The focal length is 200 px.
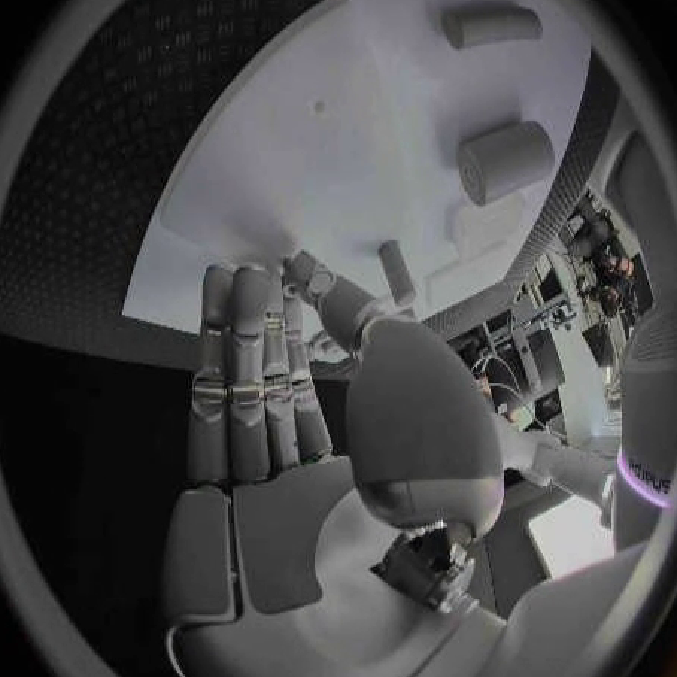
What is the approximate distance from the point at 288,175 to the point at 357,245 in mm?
73

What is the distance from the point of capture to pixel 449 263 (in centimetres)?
20.6

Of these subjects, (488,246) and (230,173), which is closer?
(230,173)

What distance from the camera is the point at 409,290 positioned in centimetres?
12.5

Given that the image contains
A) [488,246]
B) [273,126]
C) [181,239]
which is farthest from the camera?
[488,246]

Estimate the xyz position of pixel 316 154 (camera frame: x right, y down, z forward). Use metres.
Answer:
(-0.010, -0.071, 0.080)

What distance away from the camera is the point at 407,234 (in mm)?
150

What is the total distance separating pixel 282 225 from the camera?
109 millimetres

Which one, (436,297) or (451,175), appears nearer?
(451,175)

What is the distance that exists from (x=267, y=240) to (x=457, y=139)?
12.8cm

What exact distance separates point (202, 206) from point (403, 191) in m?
0.12

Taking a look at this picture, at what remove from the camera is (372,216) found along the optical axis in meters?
0.13

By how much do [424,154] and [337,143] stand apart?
0.175 feet

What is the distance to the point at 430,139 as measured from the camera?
0.08 m

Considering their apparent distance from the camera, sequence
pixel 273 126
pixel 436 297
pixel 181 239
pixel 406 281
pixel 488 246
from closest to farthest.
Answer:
pixel 273 126 < pixel 181 239 < pixel 406 281 < pixel 488 246 < pixel 436 297

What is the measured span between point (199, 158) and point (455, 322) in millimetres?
570

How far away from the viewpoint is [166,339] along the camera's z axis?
0.568 feet

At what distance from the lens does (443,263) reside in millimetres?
203

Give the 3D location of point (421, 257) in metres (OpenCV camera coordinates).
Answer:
(0.083, -0.065, 0.183)

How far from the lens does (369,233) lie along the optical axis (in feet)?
0.45

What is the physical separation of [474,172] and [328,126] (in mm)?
81

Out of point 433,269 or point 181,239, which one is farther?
point 433,269

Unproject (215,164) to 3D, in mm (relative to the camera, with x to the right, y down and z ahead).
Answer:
(-54, -62, 65)
